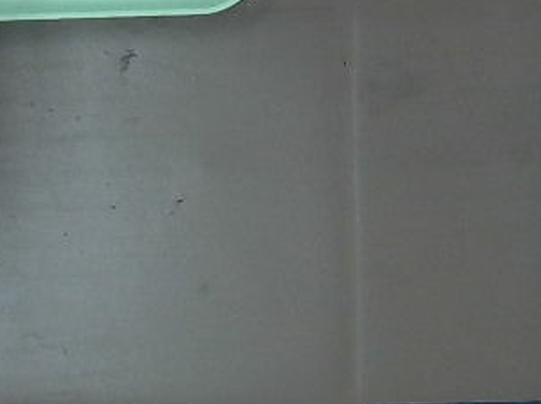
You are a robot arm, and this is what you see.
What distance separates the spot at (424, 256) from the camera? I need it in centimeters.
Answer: Approx. 45.6cm
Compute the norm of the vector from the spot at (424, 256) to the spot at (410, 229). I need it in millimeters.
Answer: Approx. 17mm
